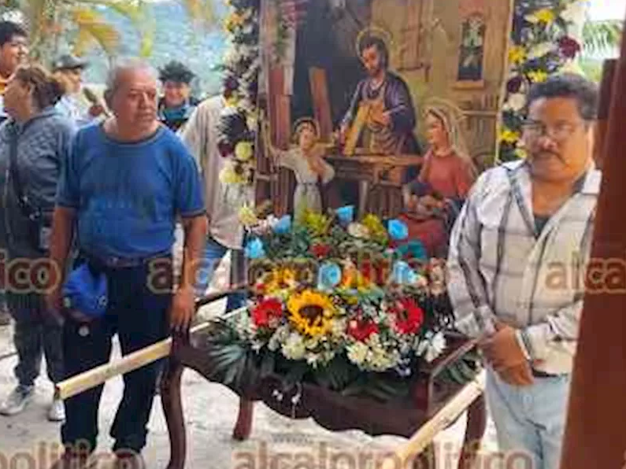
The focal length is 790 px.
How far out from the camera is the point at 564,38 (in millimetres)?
2657

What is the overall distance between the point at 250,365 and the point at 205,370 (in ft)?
0.75

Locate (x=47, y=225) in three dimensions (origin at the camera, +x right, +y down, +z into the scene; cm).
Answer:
(-131, -4, 383)

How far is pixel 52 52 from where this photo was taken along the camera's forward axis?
30.1 feet

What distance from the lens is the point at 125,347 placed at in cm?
332

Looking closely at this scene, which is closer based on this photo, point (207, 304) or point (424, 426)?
point (424, 426)

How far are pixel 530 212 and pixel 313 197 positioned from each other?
1.18 m

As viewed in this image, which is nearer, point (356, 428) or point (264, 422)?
point (356, 428)

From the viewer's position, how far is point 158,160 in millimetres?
3107

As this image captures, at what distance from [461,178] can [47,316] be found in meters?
2.19

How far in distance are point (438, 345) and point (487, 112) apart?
829 mm

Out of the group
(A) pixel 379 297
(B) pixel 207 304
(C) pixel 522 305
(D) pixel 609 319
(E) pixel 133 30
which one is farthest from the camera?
(E) pixel 133 30

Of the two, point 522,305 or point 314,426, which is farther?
point 314,426

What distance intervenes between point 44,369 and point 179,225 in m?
1.68

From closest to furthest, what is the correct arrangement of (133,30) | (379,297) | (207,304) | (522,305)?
1. (522,305)
2. (379,297)
3. (207,304)
4. (133,30)

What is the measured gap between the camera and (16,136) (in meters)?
3.78

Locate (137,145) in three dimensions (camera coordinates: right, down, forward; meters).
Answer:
(-0.69, -0.35, 3.08)

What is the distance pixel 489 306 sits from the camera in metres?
2.50

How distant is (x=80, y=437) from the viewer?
132 inches

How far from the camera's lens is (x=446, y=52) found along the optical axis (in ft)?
9.44

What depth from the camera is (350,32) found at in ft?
10.1

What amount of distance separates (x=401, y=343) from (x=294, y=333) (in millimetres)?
393

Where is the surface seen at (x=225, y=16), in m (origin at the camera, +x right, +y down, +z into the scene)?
(-0.41, -1.02, 3.68)
